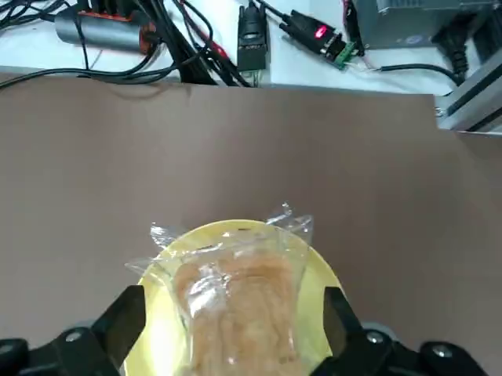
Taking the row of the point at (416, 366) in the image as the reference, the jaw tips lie above it.
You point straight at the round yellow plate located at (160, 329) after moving 7cm to the left and 8cm down.
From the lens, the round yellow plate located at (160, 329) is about 26cm away.
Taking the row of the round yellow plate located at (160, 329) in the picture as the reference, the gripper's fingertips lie above it.
